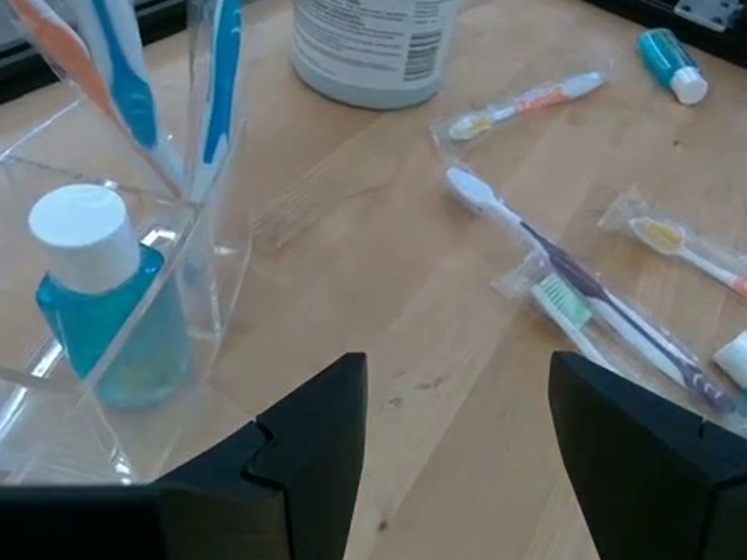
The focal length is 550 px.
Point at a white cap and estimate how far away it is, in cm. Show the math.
Location: (81, 221)
Edges: (64, 187), (109, 289)
Size in pixels = √((109 − 64)² + (289 − 187)²) = 111 px
True size ≈ 3.0 cm
Distance from the camera = focal length × true size ÷ size in pixels = 550 × 3.0 ÷ 111 = 14.9 cm
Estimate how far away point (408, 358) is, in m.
0.241
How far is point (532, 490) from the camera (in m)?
0.211
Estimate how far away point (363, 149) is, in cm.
33.2
